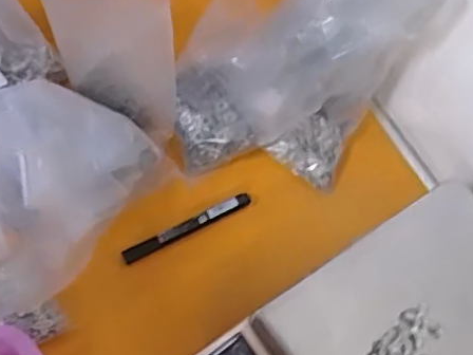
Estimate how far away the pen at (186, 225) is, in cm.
60.9
